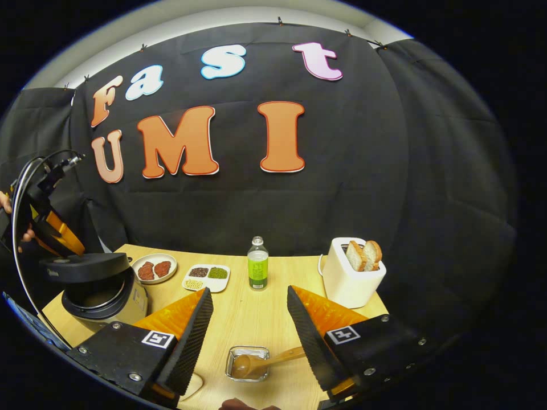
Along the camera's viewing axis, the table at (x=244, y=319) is 39.1 centimeters out.
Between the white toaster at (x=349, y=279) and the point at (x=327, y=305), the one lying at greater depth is the white toaster at (x=349, y=279).
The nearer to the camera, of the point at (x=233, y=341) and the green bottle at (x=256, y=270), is the point at (x=233, y=341).
